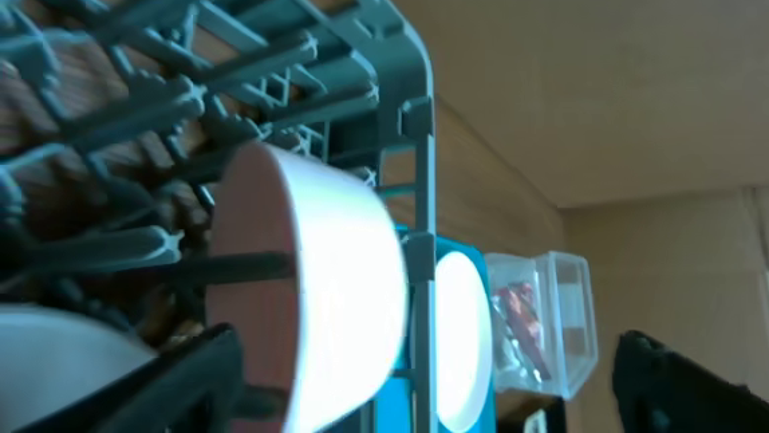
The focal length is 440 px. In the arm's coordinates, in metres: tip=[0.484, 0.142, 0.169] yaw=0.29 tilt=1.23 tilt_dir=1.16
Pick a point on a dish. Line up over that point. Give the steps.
Dish: pixel (308, 284)
Going straight down, the gripper lands at: (110, 343)
Gap right in the picture ≈ 0.012 m
Gap up in the picture ≈ 0.017 m
Picture right, in the arm's axes = (cos(yaw), sin(yaw)) = (cos(0.29), sin(0.29)) = (0.958, 0.286)
Picture up, in the arm's axes = (-sin(yaw), cos(yaw)) = (-0.286, 0.958)
Move = gap right × picture right + gap up × picture up = 0.012 × (0.958, 0.286) + 0.017 × (-0.286, 0.958) = (0.007, 0.020) m
Goal = tip + move = (0.484, 0.142) + (0.007, 0.020) = (0.491, 0.162) m
Length of the move = √(0.007² + 0.020²) = 0.021 m
Lined up to begin with (within 0.02 m)? 0.021 ≥ 0.02, so no
